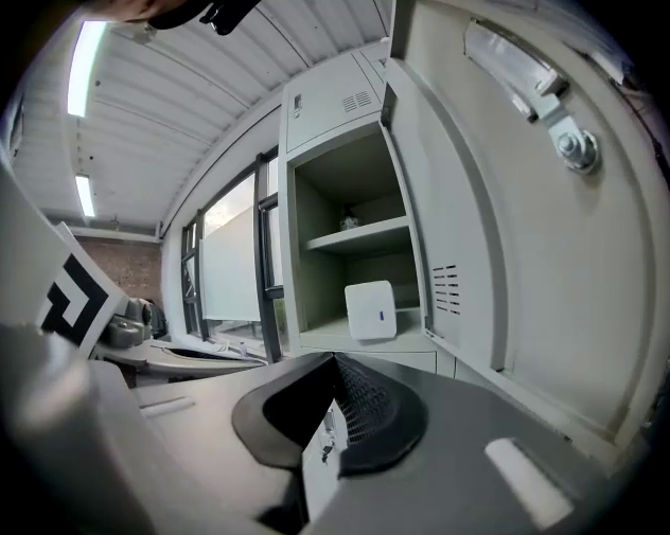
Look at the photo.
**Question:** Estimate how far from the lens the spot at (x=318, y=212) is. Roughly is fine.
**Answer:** Depth: 472 mm.

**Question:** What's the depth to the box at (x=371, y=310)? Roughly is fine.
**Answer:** Around 244 mm.

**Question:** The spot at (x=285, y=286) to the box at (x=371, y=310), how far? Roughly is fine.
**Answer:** About 190 mm.

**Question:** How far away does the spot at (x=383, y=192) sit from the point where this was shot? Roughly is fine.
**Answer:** Maybe 563 mm.

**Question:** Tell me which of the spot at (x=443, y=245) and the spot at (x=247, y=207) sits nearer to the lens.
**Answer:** It's the spot at (x=443, y=245).

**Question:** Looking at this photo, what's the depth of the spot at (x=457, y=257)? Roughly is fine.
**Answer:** It's 141 mm away.

